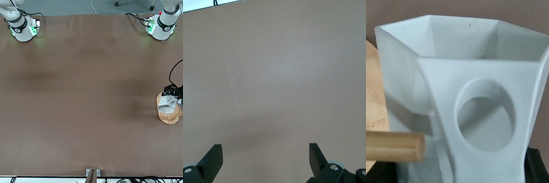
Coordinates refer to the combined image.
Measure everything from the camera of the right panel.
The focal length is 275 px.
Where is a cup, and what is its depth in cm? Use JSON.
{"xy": [469, 127], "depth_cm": 13.0}
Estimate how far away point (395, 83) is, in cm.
13.2
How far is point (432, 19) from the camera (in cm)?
19.5
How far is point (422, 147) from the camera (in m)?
0.104
